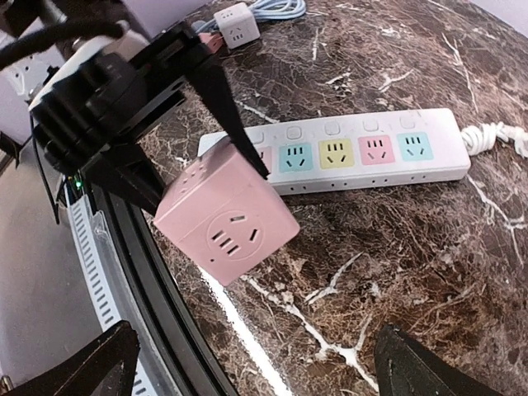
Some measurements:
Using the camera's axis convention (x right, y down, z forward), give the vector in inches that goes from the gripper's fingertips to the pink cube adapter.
[-0.6, -1.5, 2.0]
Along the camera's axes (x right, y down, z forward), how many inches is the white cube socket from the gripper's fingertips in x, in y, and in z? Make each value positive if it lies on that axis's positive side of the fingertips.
[-1.3, -12.9, 11.7]
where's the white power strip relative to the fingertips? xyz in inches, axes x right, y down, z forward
[3.9, -3.8, 6.9]
